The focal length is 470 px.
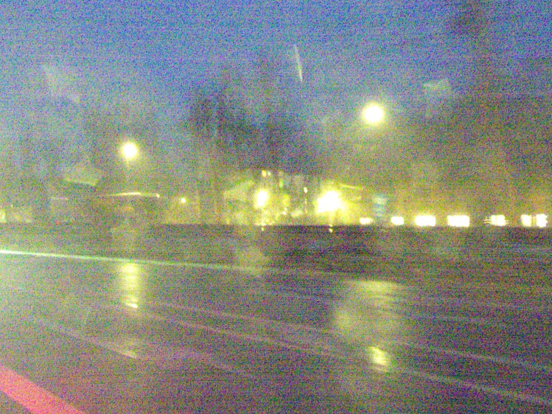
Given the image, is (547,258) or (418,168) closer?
(547,258)

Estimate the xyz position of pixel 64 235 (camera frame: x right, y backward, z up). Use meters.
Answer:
(-12.12, -27.36, -1.61)

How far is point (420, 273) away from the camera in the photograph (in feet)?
35.4

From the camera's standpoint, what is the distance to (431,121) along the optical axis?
50.1 metres

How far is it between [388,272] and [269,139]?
46.4 metres

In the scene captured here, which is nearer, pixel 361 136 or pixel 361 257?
pixel 361 257

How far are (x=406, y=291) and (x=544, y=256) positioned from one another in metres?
3.48

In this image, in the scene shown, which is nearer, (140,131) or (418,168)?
(418,168)

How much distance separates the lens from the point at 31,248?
23135 mm

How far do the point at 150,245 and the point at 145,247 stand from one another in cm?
142

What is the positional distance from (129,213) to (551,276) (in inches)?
2073

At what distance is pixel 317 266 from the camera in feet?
41.3

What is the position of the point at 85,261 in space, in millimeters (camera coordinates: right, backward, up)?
(-7101, -17736, -1975)

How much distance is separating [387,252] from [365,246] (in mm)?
1327

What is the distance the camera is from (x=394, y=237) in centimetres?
1551

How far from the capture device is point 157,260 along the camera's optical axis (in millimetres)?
16219

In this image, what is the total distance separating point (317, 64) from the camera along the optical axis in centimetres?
173

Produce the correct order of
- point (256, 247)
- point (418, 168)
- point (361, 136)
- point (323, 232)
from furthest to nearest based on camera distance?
point (361, 136) > point (418, 168) > point (323, 232) > point (256, 247)

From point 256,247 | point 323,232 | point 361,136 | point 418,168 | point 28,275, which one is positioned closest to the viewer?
point 28,275

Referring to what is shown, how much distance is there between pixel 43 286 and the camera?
10868 mm

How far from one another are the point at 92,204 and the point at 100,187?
17.9 m

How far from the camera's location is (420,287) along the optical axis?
413 inches

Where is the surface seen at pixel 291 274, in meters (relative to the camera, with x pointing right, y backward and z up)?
(0.41, -12.47, -1.74)
